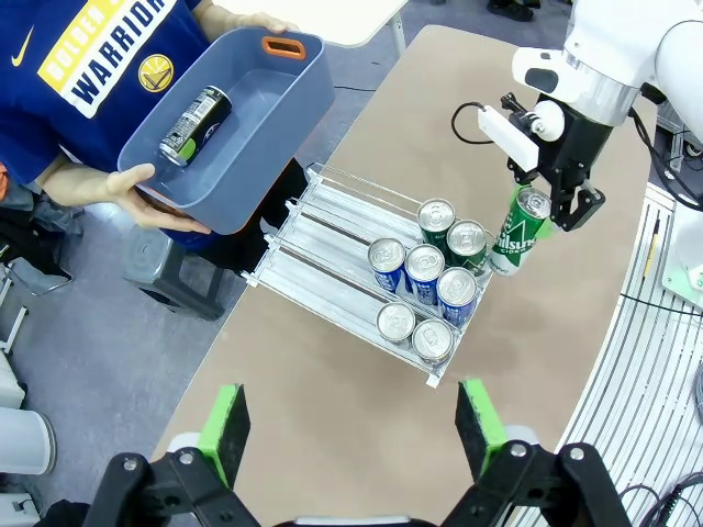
What is the depth value of the point at [145, 447]? No need to be exact. Don't use digits.
One thousand five hundred fifty-eight millimetres.

i need the depth for the point at [70, 192]
No need to be exact. Don't use digits.
Four hundred ninety-five millimetres.

Depth reading at the point at [386, 230]? No need to be exact. Don't use digits.
Six hundred eighty millimetres.

Tell me how far into the scene the point at [375, 174] sits, measured from the camera. No need to be exact. Don't use digits.
Seven hundred twenty-eight millimetres.

Can you tell if the point at [265, 382] is closer to the camera than the point at [395, 262]? Reply YES or NO.
NO.

Estimate how far from the lens the point at [130, 154] is. No need to be exact. Don't use digits.
Four hundred seventy millimetres.

